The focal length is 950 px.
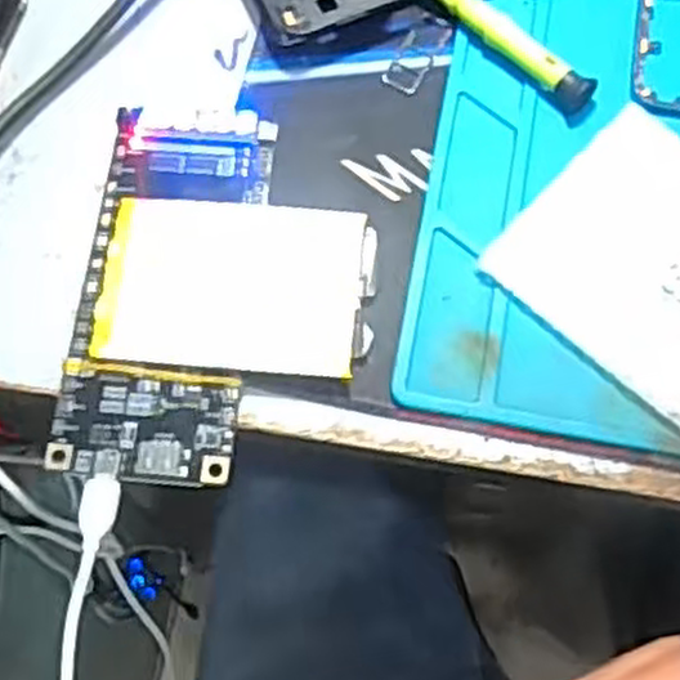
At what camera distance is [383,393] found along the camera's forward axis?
0.33 metres

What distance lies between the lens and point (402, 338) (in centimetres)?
33.6

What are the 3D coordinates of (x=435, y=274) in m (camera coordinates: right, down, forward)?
(0.035, -0.024, 0.343)

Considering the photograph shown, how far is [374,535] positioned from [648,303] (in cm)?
23.1

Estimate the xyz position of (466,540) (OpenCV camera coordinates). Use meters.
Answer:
(0.128, 0.201, 0.979)

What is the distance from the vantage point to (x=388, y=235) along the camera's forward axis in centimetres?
35.0

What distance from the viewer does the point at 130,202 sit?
0.35 metres

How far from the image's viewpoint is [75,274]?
0.35m

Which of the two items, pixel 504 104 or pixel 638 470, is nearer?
pixel 638 470

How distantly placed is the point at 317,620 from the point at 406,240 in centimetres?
22.2

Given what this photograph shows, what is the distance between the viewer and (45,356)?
33.9cm

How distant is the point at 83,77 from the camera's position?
1.249ft

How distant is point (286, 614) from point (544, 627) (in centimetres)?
56.7

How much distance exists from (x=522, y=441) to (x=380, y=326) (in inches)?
2.47

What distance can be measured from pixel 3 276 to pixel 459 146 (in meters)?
0.18

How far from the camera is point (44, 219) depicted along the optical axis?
1.190ft

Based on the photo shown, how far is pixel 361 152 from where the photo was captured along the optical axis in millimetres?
363

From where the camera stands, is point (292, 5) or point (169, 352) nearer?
point (169, 352)

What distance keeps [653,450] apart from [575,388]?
32mm

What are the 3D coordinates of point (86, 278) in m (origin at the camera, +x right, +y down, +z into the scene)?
(-0.091, -0.022, 0.345)
